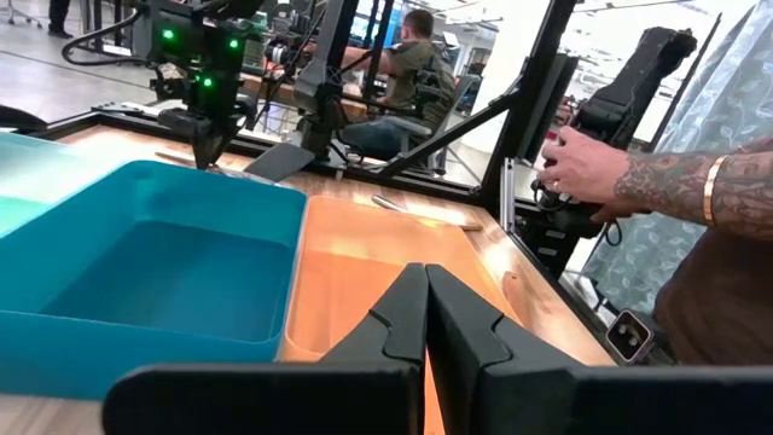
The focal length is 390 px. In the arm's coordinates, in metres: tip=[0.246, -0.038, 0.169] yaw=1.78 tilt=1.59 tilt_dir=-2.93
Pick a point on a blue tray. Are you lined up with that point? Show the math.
Blue tray: pixel (144, 261)
Where the gripper would land if lowered vertically: below the image
Offset right in the image ≈ -0.216 m
Offset up in the image ≈ 0.251 m
Image right, in the arm's axes = (cos(yaw), sin(yaw)) = (cos(1.78), sin(1.78)) = (-0.208, 0.978)
Image up, in the arm's axes = (-sin(yaw), cos(yaw)) = (-0.978, -0.208)
Move = offset right × image right + offset up × image up = -0.216 × (-0.208, 0.978) + 0.251 × (-0.978, -0.208) = (-0.201, -0.263) m
Goal = tip + move = (0.246, -0.038) + (-0.201, -0.263) = (0.045, -0.301) m
Length of the move = √((-0.201)² + (-0.263)²) = 0.331 m
Lined up (within 0.02 m)? 0.331 ≥ 0.02, so no
